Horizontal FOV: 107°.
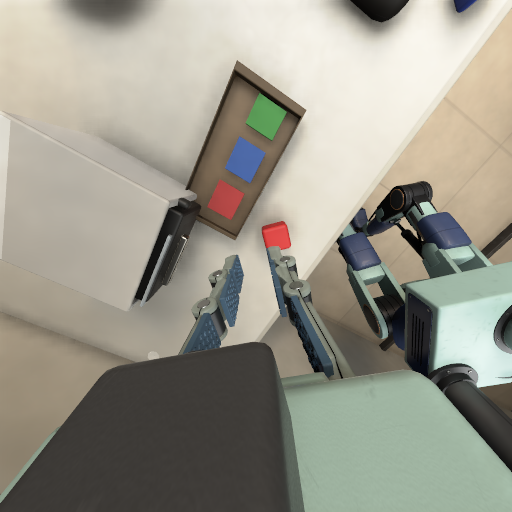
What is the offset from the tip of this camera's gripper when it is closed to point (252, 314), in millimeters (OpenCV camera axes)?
(-8, 132, 304)

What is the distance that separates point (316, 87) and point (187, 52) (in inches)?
8.19

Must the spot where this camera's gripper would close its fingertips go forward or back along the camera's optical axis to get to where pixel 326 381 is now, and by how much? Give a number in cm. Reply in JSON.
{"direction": "back", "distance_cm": 12.7}

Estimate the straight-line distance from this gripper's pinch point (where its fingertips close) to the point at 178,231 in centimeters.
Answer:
17.0

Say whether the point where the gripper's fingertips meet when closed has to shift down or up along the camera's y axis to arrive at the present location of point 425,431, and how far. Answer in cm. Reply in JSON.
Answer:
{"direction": "down", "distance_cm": 1.6}

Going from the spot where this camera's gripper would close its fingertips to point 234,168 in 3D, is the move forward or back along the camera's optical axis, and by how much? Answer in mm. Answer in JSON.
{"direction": "forward", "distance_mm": 156}

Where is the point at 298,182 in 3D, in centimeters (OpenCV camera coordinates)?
(8.1, -13.9, 36.1)

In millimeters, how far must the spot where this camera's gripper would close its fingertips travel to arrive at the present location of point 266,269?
259

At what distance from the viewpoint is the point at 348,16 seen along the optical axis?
276 mm

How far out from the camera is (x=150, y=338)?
0.510 metres

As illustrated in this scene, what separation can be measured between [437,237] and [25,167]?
906 mm

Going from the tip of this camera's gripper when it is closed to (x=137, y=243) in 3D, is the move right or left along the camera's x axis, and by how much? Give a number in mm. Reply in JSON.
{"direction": "left", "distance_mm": 162}

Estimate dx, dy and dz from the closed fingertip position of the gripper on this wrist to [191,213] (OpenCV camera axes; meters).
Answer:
(-0.102, -0.082, 0.134)

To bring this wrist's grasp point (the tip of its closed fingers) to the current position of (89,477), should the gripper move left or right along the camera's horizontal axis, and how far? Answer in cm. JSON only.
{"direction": "left", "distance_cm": 1.6}

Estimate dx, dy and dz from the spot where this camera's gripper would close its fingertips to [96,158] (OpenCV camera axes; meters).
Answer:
(-0.197, -0.135, 0.065)

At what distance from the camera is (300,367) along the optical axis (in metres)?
0.870

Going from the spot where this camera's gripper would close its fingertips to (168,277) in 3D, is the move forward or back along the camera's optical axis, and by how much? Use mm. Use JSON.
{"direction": "forward", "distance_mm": 149}

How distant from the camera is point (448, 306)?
0.305m

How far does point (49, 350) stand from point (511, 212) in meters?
2.197

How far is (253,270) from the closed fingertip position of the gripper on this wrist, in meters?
0.260
